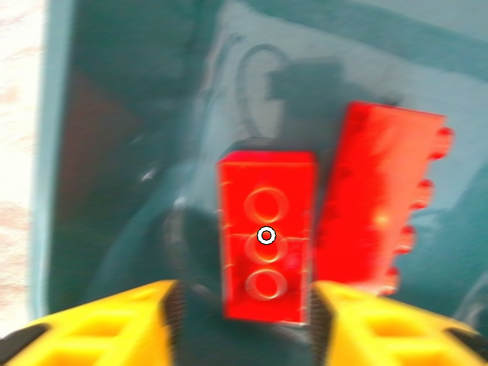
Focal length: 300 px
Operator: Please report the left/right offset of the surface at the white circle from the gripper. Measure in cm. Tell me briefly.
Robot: 0.8 centimeters to the right, roughly.
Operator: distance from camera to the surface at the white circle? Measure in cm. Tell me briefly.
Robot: It's 10.7 centimeters away.
